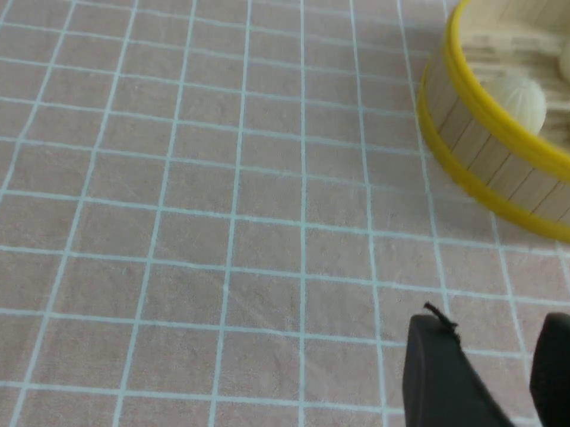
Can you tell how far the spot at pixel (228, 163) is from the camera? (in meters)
Around 0.382 m.

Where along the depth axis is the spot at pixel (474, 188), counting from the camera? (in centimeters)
Looks like 39.9 cm.

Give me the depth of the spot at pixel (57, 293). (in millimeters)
306 mm from the camera.

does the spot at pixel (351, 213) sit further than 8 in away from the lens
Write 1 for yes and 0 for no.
1

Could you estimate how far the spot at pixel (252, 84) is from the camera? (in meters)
0.433 m, roughly.

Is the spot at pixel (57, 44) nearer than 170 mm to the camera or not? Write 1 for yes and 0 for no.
0

